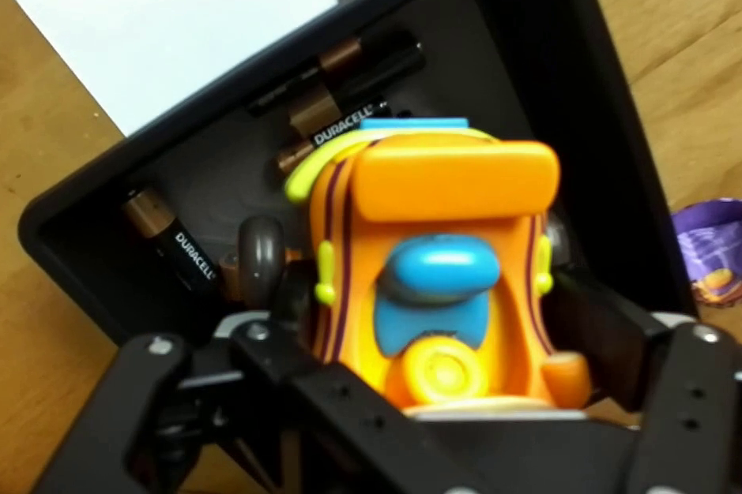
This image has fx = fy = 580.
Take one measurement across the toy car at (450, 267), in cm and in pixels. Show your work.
Real span ~ 6.2 cm
Endpoints: (315, 287), (550, 253)
Apparent span = sqrt((550 - 315)**2 + (287 - 253)**2) = 237 px
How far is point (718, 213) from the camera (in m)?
0.24
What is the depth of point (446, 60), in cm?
20.2
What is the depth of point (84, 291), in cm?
17.2
